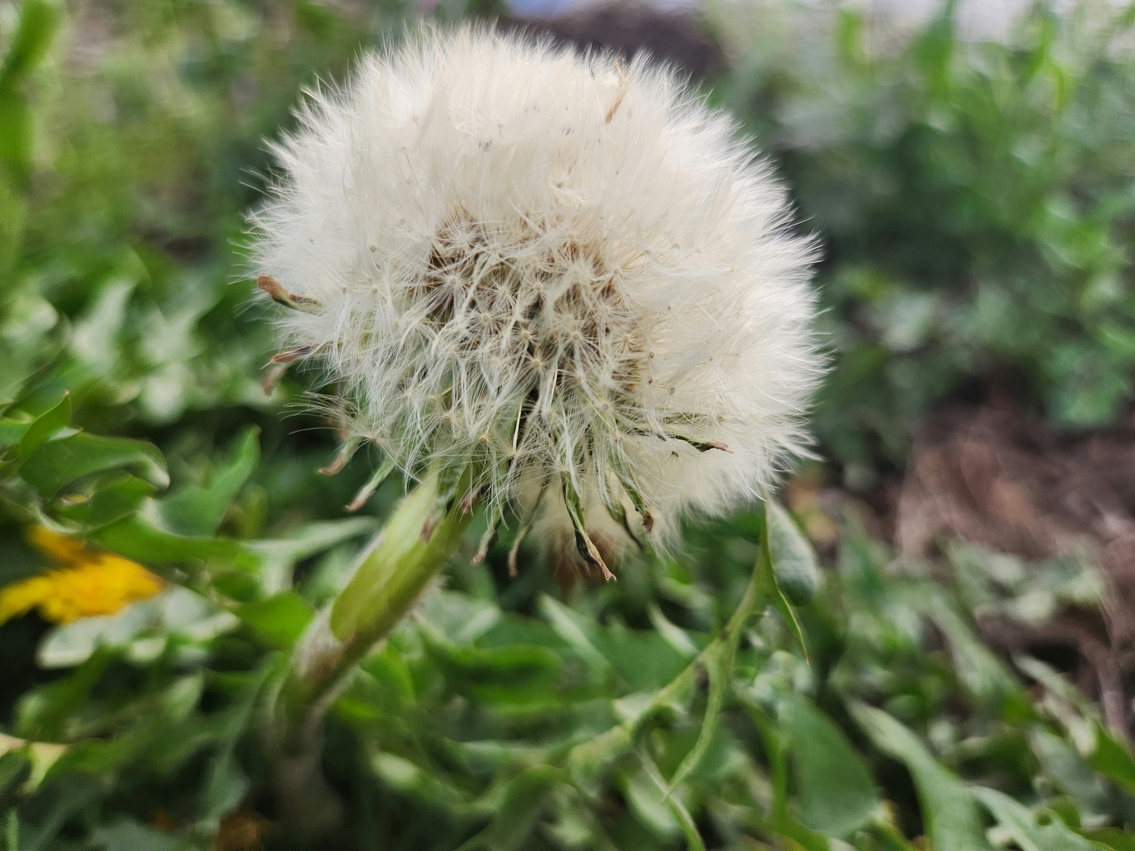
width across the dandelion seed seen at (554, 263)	5 cm
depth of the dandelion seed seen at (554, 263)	7 cm
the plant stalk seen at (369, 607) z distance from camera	7 cm
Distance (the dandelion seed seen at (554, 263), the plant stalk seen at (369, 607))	3 cm
